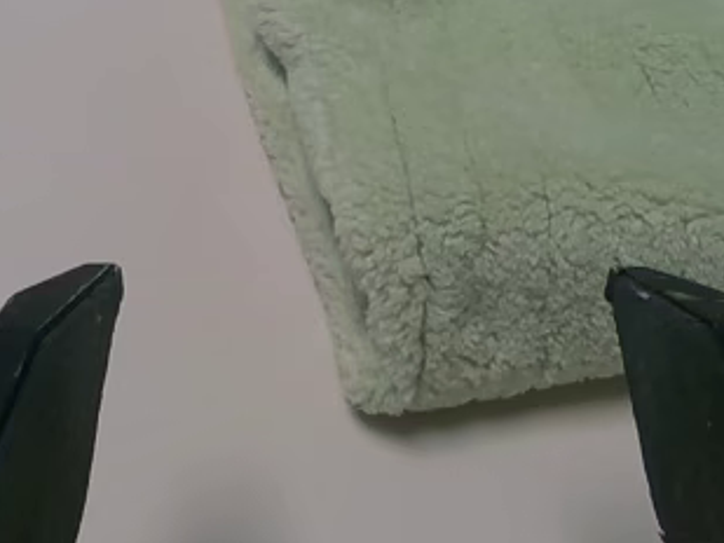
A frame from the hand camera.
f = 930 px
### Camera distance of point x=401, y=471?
Approximately 18.9 cm.

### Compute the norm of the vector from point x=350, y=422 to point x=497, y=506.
Just about 3.3 cm.

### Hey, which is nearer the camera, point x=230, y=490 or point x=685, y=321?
The nearer one is point x=685, y=321.

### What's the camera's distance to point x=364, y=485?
Its depth is about 18.6 cm.

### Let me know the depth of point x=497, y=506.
Approximately 18.9 cm.

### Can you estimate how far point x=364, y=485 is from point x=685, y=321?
About 9.5 cm apart.

